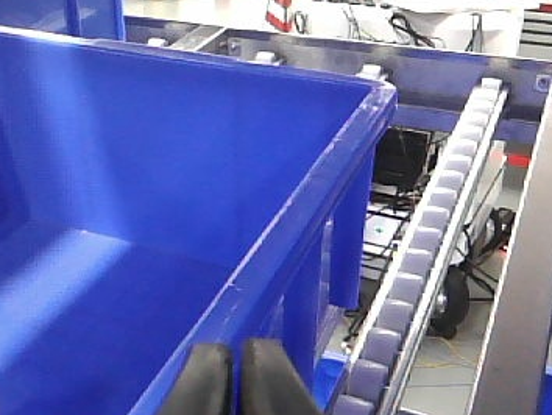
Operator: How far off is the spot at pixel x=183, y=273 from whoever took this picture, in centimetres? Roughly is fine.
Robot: Estimated at 61cm.
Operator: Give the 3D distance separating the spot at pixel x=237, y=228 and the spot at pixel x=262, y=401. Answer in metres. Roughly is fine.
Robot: My estimate is 0.48m.
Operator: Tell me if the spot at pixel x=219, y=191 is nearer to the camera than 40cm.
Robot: no
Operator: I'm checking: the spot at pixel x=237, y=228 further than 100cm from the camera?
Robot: no
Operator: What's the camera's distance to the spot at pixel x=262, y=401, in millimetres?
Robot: Roughly 99mm from the viewpoint.
